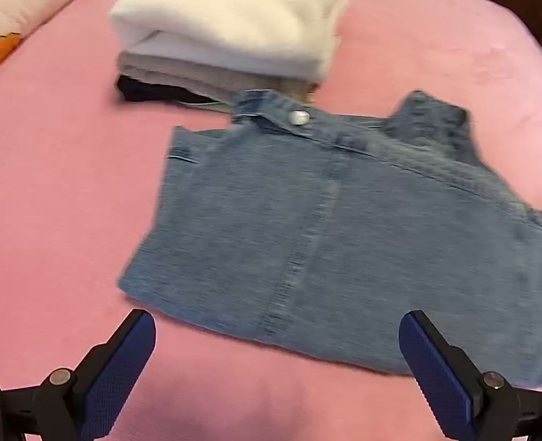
Operator: By how much does the camera's distance to the spot at 84,63 exceed its distance to the spot at 418,190, in meters?
Robot: The gap is 0.084 meters.
Operator: depth check: the pink bed at 39,209 vs the spot at 446,65, which is farther
Robot: Probably the spot at 446,65.
Operator: Can you estimate how far the spot at 84,63 is from the pink bed at 39,209, in meters?
Robot: ~0.273 meters
Operator: I want to know how far the spot at 534,185 is from the camera. I need it in meters.
Robot: 0.356 meters, roughly.
